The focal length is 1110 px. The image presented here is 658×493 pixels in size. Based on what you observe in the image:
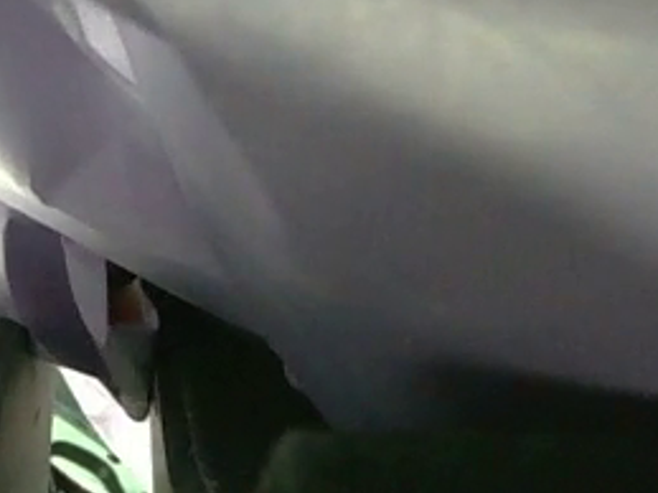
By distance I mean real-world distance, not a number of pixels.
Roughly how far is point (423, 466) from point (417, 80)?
3.0 cm

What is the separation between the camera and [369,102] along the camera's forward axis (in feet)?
0.21

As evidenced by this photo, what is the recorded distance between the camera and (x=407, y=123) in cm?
6.3

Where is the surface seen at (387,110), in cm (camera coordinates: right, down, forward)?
(0.3, -0.8, 6.3)

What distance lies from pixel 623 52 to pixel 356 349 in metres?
0.03

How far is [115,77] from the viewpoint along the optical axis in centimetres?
8.2

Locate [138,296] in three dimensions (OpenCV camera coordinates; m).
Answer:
(-0.018, 0.005, 0.104)

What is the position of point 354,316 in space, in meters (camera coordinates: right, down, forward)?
(0.001, 0.005, 0.078)

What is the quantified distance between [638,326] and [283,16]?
0.03 metres

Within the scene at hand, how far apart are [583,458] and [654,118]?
26 millimetres

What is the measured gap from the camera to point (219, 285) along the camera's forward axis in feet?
0.29

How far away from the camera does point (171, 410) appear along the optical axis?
9.0 centimetres

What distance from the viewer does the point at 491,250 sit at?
0.222 ft

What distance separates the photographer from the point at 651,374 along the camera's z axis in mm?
71

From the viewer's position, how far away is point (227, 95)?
67mm

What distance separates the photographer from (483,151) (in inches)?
2.45
